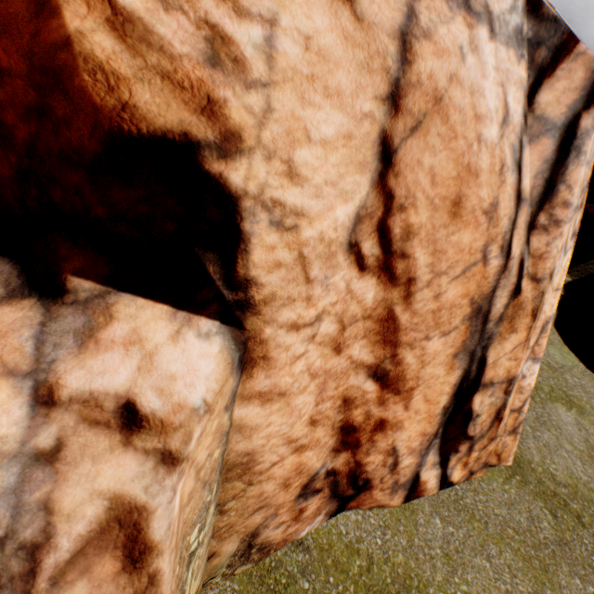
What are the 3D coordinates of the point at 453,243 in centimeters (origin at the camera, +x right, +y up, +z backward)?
(193, 66, -367)

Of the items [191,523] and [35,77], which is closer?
[35,77]

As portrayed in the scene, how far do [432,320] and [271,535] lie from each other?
144 inches

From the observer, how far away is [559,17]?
153 inches

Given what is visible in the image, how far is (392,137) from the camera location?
2.73m

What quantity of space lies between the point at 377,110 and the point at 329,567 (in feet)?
19.3

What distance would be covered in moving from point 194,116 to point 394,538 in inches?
260

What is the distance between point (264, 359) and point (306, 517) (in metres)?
3.21

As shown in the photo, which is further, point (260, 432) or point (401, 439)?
point (401, 439)

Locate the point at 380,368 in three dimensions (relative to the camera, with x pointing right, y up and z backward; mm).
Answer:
(1106, -935, -3910)

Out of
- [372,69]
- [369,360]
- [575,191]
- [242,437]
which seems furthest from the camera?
[575,191]

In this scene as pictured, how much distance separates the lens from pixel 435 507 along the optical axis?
572 centimetres

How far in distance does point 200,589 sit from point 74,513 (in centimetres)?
321

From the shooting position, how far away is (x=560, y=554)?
233 inches

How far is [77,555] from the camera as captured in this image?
4.94 feet

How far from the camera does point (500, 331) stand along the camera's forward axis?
16.1ft

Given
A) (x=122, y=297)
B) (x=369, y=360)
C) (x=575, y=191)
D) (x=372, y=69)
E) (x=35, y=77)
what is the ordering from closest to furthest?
1. (x=35, y=77)
2. (x=122, y=297)
3. (x=372, y=69)
4. (x=369, y=360)
5. (x=575, y=191)

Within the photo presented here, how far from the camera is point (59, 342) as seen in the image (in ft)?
6.01

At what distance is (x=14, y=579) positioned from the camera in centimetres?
141

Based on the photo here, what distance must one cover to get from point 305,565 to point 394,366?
3.22 meters

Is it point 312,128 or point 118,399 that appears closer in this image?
point 118,399

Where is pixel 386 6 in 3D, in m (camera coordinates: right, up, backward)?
(0.73, 2.37, -2.43)

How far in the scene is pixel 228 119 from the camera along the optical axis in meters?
1.89
